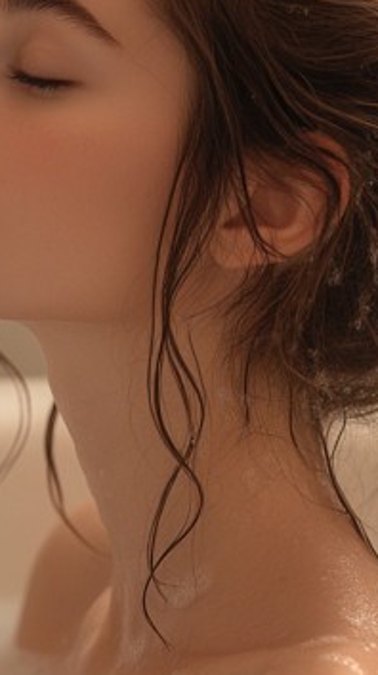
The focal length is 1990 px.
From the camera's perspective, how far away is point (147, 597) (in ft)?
3.81

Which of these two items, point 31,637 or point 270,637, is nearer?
point 270,637

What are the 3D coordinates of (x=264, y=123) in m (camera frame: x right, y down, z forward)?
(0.04, -0.11, 1.04)

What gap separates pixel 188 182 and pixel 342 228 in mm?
89

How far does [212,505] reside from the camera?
111 cm

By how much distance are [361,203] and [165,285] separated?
114 millimetres

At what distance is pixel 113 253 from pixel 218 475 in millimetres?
140

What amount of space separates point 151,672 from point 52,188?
295 mm

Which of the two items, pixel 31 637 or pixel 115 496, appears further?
pixel 31 637

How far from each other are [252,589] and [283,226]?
0.20 meters

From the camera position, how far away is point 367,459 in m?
1.58

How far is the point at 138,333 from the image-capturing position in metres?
1.10

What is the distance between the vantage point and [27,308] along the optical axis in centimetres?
107

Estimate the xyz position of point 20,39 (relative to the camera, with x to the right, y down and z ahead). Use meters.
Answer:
(-0.09, -0.16, 1.07)

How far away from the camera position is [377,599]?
106cm

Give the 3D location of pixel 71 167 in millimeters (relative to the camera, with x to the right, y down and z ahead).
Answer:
(-62, -89, 1044)

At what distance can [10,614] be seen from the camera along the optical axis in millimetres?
1708

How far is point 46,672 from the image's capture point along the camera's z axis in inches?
56.4

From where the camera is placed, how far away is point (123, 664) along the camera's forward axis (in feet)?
3.95

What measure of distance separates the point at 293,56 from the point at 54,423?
23.2 inches

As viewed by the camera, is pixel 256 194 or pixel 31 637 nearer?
pixel 256 194
